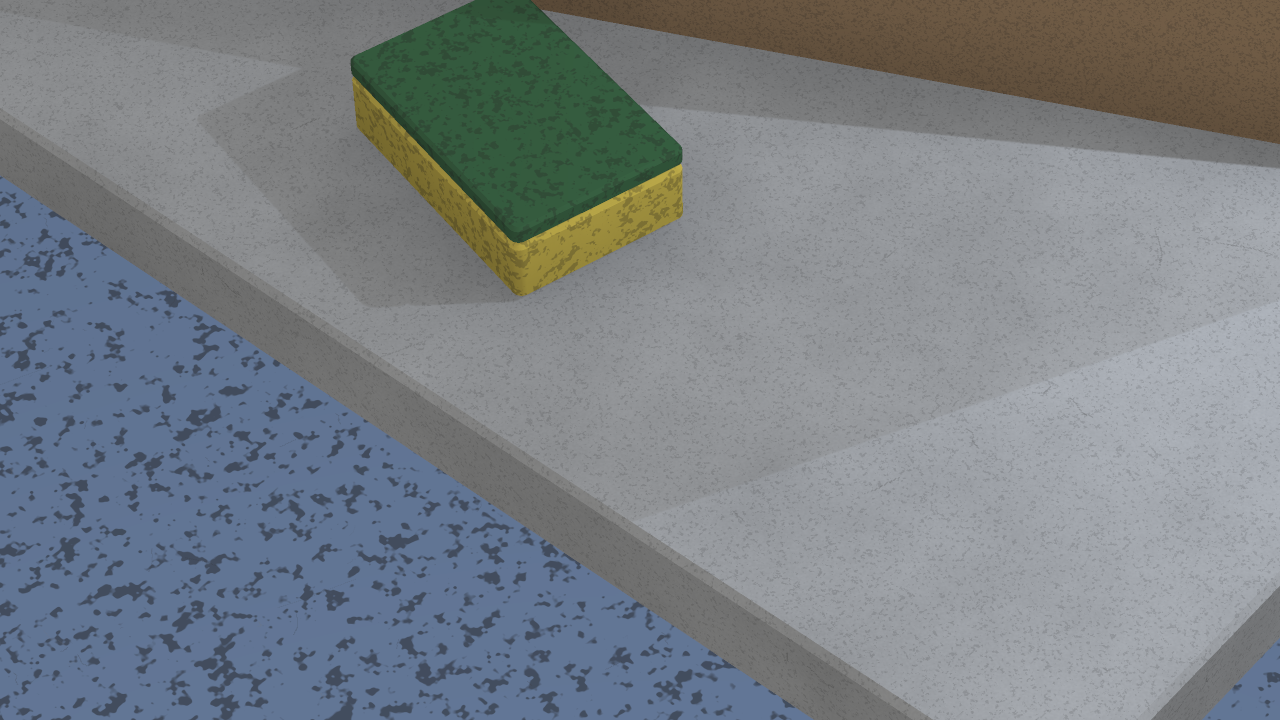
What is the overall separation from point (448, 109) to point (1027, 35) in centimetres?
16.5

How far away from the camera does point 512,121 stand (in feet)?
3.214

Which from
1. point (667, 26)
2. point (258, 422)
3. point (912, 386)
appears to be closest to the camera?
point (912, 386)

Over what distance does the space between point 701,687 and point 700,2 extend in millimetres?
814

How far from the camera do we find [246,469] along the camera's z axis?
190.6cm

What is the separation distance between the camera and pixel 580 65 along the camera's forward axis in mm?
995

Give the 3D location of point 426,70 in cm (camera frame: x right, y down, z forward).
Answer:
(-6.0, -8.1, 99.5)

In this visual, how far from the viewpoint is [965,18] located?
1008mm

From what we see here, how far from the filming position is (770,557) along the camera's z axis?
907 mm

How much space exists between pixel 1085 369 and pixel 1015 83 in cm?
10.8

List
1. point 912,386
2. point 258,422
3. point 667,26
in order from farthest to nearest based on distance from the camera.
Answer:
point 258,422, point 667,26, point 912,386

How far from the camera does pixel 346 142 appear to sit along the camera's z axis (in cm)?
101.5

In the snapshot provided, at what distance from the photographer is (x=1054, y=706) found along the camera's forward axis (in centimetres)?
87.4

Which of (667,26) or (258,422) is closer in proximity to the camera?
(667,26)

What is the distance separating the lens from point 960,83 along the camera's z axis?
102.7cm

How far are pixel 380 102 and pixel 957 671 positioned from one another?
0.239 metres

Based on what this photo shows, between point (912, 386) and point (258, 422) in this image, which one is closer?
point (912, 386)

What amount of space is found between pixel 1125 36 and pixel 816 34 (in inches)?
3.58

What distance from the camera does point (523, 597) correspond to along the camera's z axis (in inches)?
72.56

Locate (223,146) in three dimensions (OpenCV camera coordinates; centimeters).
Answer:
(-11.9, -6.1, 101.5)

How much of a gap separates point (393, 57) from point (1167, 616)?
272 millimetres

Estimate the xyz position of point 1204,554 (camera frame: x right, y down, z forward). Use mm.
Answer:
(143, 49, 906)

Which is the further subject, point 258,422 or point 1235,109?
point 258,422
